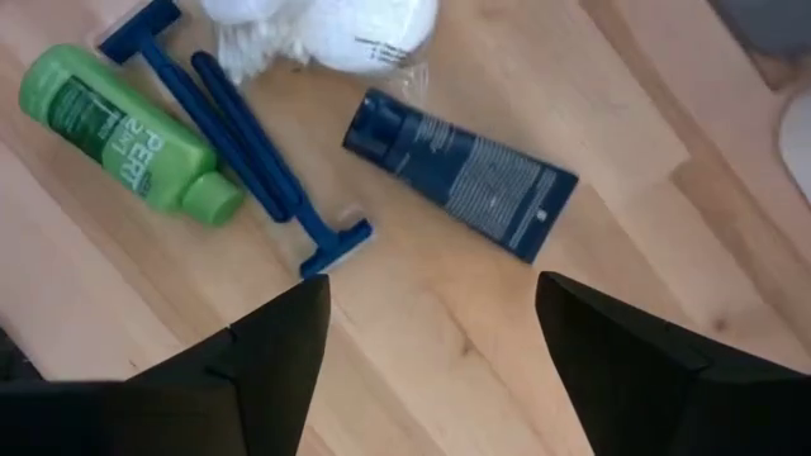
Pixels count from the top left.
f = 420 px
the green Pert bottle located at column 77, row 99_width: 3.4 centimeters
